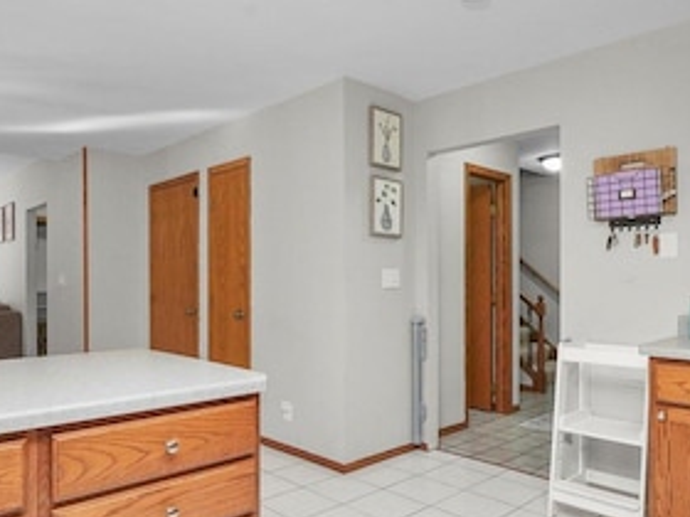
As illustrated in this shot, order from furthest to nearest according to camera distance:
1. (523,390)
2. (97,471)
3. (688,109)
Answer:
(523,390), (688,109), (97,471)

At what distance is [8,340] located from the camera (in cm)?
619

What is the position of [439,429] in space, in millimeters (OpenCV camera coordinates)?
(665, 1261, 4238)

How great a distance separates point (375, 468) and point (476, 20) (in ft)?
8.54

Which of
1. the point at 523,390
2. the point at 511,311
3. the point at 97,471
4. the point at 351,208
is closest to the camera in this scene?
the point at 97,471

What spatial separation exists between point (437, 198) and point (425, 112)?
64cm

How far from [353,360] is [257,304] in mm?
961

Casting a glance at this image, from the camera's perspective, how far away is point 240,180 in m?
4.37

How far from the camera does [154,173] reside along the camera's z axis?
5495 mm

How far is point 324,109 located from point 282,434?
2222mm

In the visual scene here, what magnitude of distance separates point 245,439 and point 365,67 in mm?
2525

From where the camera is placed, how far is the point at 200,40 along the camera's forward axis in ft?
10.0

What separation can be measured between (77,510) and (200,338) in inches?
139

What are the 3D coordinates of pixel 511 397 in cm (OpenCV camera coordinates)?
(144, 124, 519)

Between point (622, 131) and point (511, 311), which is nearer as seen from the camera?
point (622, 131)

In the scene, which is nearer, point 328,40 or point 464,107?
point 328,40

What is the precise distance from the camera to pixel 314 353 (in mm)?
3706

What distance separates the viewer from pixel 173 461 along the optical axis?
146 centimetres

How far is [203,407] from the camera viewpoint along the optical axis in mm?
1540

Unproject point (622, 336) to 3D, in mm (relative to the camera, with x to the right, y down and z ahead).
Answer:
(1413, 410, 3097)

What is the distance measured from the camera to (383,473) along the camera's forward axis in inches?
137

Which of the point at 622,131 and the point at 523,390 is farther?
the point at 523,390

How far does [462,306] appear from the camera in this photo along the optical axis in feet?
15.3
